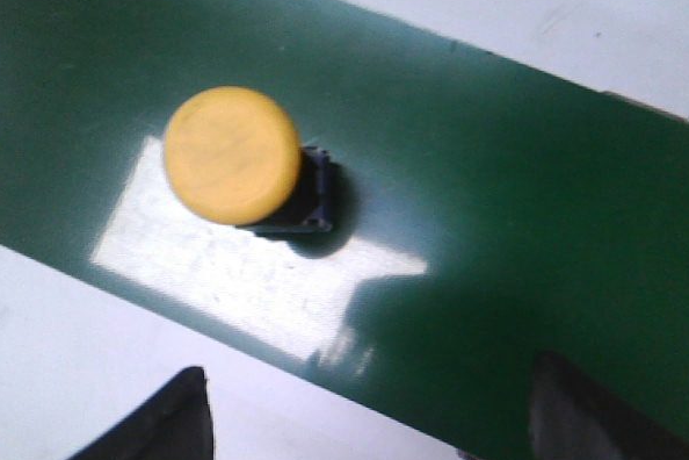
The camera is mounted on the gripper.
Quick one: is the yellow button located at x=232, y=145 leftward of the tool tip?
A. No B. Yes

B.

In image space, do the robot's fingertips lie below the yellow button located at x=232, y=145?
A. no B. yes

B.

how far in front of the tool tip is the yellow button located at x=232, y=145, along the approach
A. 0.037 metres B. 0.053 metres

A.

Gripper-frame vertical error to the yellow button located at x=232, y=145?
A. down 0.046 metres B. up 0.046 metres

B.

